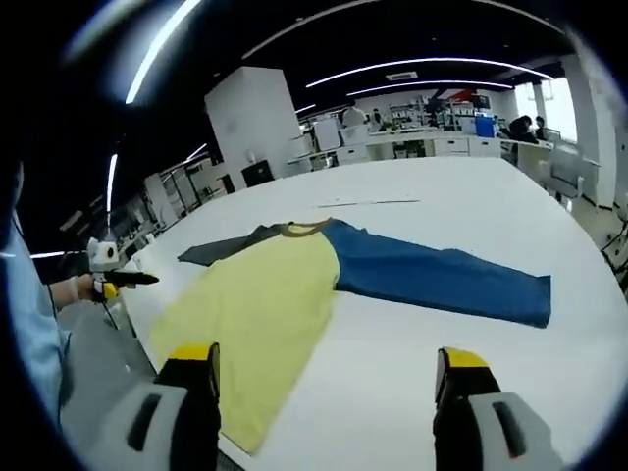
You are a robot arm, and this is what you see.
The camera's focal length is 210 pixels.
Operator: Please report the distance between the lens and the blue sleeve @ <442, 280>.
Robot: roughly 23.8cm
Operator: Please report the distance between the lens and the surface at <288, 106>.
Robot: roughly 281.4cm
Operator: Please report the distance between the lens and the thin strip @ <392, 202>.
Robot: roughly 49.2cm
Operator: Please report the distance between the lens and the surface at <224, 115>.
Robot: roughly 243.8cm
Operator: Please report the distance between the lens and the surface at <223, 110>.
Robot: roughly 239.2cm
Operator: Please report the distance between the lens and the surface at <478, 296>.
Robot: roughly 19.4cm
